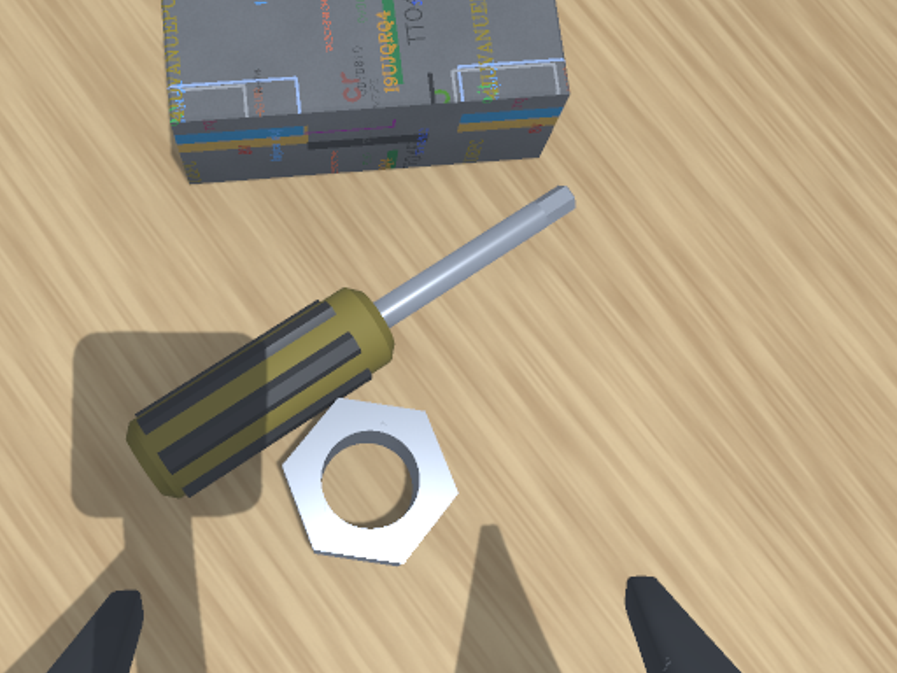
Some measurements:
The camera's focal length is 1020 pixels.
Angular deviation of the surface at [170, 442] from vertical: 81°
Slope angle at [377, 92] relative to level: 0°
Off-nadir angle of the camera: 17°
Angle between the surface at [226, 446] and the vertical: 36°
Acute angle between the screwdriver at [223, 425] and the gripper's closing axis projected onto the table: 33°
